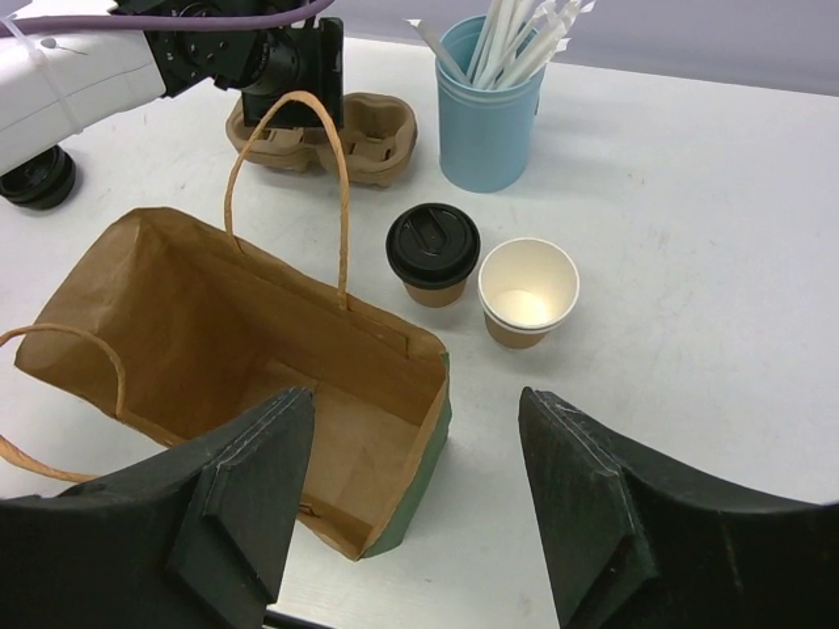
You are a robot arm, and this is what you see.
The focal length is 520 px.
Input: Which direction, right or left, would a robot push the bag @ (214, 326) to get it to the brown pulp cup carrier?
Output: right
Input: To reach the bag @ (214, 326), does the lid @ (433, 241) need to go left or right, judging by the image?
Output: left
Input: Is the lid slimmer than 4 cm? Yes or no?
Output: no
